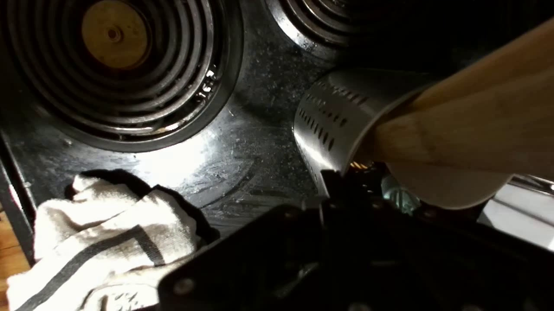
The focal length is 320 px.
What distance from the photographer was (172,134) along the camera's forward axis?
329mm

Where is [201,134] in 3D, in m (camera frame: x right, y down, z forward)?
(-0.082, -0.023, 0.333)

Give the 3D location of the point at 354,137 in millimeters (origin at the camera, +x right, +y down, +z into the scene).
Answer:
(37, -9, 159)

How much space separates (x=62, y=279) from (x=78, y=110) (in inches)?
6.31

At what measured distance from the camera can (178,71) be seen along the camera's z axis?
0.307m

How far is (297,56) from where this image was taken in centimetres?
31.5

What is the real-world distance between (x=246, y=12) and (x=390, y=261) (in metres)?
0.274

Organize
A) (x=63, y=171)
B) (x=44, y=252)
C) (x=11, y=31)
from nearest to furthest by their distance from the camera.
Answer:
(x=11, y=31) → (x=44, y=252) → (x=63, y=171)

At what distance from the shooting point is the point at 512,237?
0.348 feet

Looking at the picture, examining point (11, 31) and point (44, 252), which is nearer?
point (11, 31)

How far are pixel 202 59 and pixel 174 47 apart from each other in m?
0.028

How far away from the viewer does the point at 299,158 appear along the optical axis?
345mm

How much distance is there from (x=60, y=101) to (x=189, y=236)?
18.4 cm

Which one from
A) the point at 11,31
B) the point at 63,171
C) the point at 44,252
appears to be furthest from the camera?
the point at 63,171

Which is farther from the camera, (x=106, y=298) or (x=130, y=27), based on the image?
(x=106, y=298)

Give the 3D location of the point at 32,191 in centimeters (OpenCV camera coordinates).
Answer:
(-26.6, 3.8, 34.3)

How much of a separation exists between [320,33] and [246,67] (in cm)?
7.9

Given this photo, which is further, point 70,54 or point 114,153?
point 114,153

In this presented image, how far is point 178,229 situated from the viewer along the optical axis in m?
0.327

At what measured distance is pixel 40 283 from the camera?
300 mm

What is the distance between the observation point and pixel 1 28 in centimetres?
29.4

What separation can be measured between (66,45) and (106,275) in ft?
0.714

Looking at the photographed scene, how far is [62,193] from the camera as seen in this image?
34.5 cm
